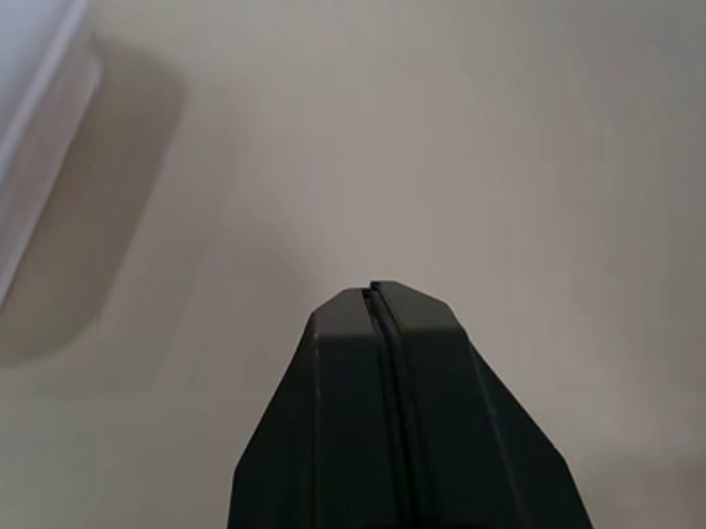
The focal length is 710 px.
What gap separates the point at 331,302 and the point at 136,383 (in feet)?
0.172

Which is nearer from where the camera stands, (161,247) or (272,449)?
(272,449)

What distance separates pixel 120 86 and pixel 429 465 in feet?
0.419

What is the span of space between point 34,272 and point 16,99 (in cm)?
3.9

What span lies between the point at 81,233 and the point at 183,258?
2.0 cm

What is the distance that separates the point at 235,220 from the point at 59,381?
49mm

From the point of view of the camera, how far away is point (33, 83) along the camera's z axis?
14.6cm

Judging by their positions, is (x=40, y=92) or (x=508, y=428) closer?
(x=508, y=428)

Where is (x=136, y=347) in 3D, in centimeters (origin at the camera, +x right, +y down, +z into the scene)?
(-3.9, 1.5, 12.5)

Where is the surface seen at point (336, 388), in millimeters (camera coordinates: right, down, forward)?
(-2, 12, 67)

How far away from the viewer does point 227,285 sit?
0.139 metres

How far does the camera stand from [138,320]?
0.129 meters

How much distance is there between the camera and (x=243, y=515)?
0.203 feet

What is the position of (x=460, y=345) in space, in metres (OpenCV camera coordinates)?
(0.011, 0.008, 0.074)

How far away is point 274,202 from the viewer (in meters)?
0.154

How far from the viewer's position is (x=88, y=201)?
0.458 feet

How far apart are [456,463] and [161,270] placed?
0.292 ft

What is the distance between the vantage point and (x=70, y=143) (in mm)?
145

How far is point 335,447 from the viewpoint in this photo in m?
0.062

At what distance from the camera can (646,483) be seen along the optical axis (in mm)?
132

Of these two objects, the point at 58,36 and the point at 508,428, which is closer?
the point at 508,428
